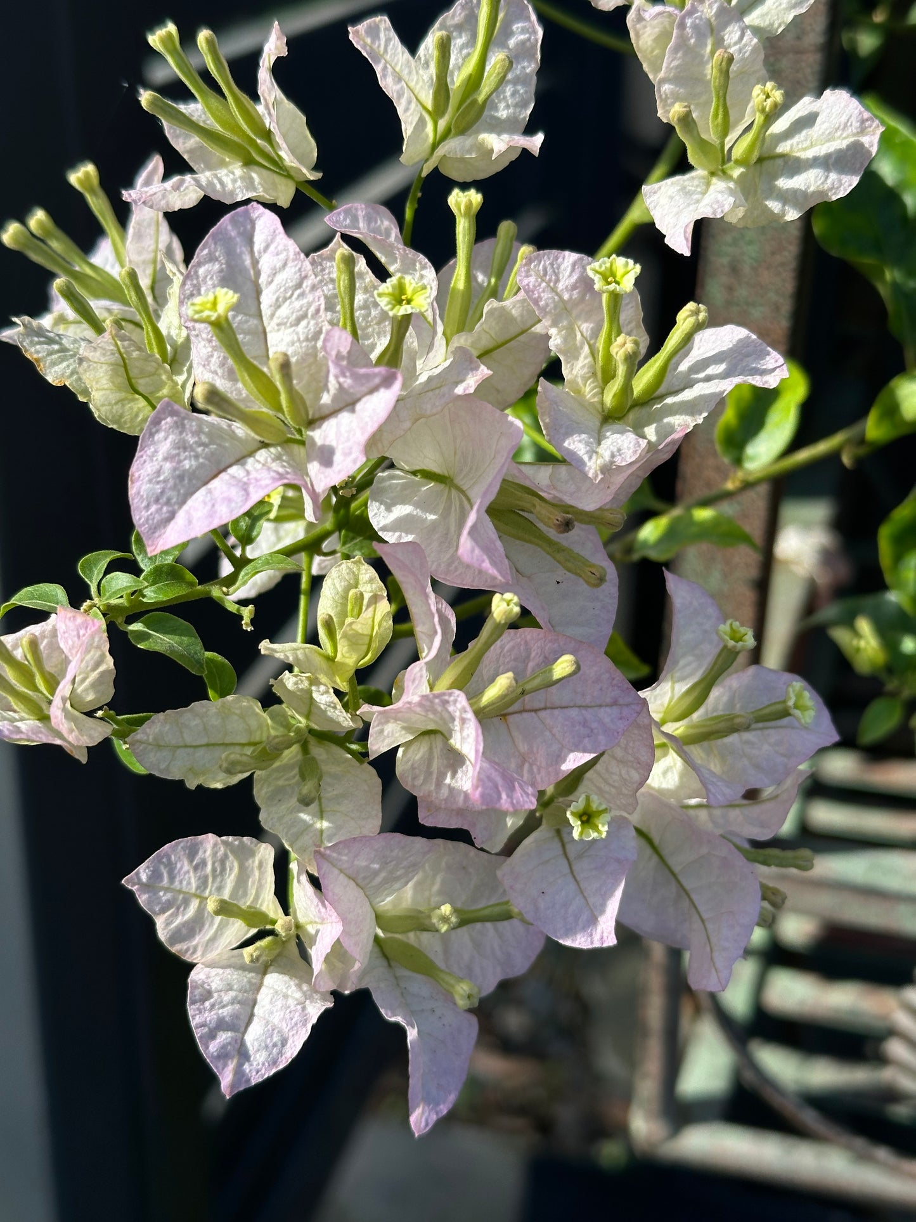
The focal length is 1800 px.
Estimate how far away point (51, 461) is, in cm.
38.6
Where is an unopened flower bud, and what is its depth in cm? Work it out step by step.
Position in the image: (721, 99)
Edge pixels: (719, 162), (722, 49)
Size in the image = sqrt((722 - 719)^2 + (162 - 49)^2) = 113 px
Physical size ≈ 1.9 cm
Distance = focal length * physical size / size in the image = 1800 * 1.9 / 113 = 30.3 cm
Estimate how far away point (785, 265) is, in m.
0.397
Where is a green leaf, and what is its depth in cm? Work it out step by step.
Position in the image: (688, 533)
Edge pixels: (635, 540), (743, 527)
Size in the image = sqrt((743 - 635)^2 + (540 - 527)^2) = 109 px
Physical size ≈ 2.2 cm
Distance = focal length * physical size / size in the image = 1800 * 2.2 / 109 = 36.3 cm
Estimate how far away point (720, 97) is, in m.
0.300
